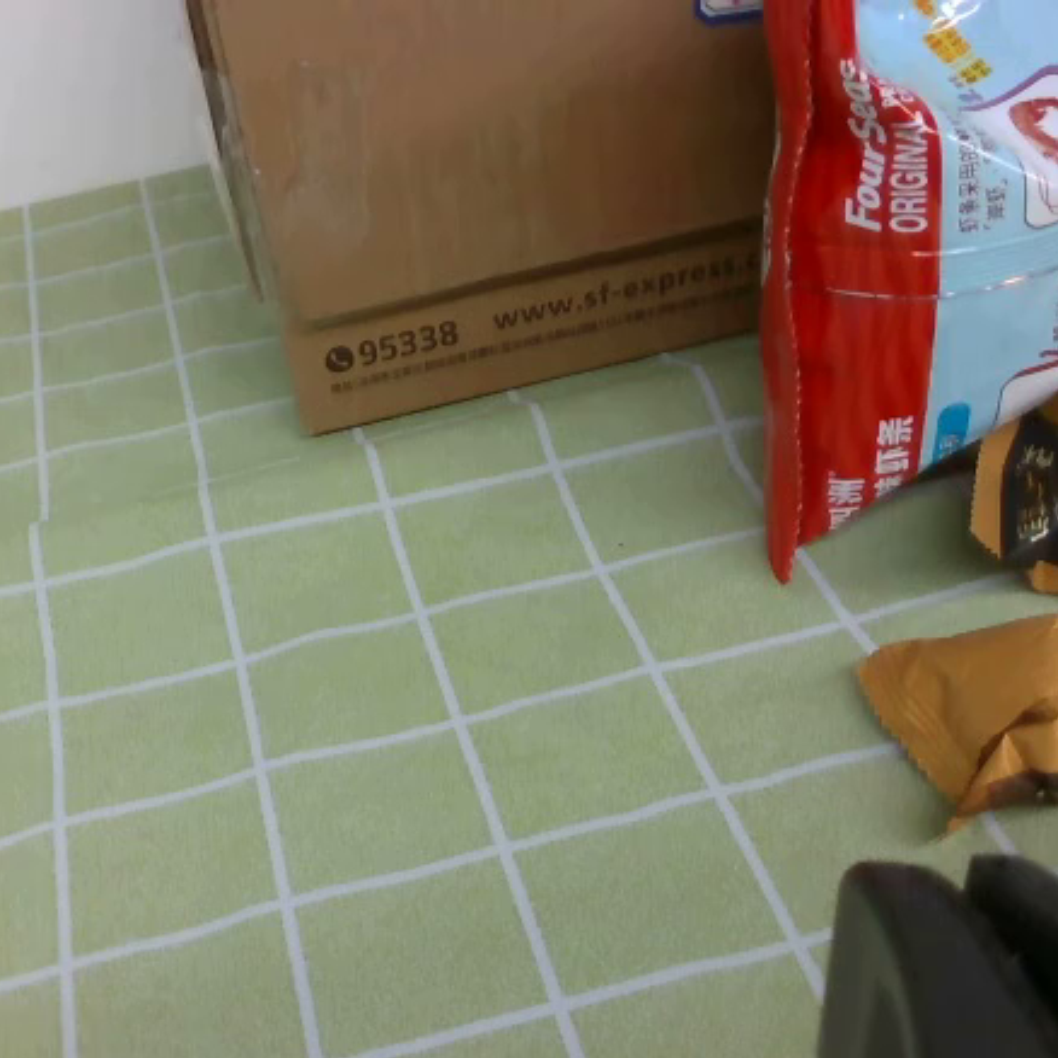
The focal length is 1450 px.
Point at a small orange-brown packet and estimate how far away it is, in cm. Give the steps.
Location: (1018, 711)
Edge pixels: (995, 626), (1021, 801)
Size in the image = sqrt((1021 - 995)**2 + (801 - 626)**2) = 177 px
Real size ~ 3.7 cm
Depth = focal length * real size / size in the image = 1450 * 3.7 / 177 = 30.3 cm
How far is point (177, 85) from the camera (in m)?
0.588
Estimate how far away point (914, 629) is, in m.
0.350
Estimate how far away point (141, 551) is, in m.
0.417
